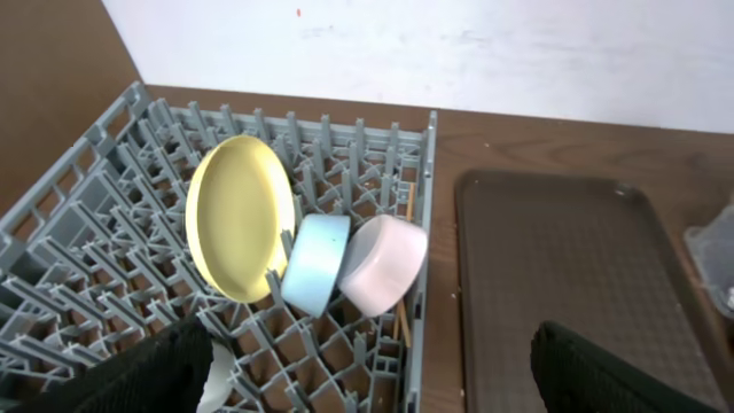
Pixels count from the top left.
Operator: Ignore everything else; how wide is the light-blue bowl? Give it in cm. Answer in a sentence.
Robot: That'd be about 5.0 centimetres.
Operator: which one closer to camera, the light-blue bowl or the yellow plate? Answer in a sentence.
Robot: The light-blue bowl is closest.
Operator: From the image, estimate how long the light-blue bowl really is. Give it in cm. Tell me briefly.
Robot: Approximately 9.9 centimetres.
